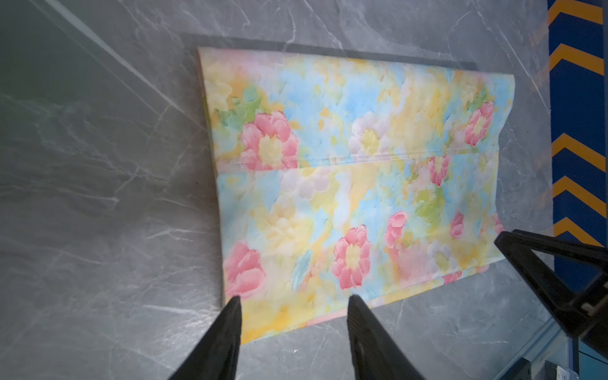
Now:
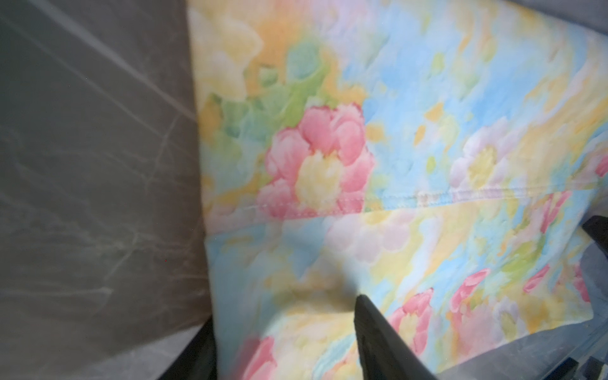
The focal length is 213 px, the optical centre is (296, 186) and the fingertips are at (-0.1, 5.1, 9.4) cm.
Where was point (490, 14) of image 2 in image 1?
[336, 66]
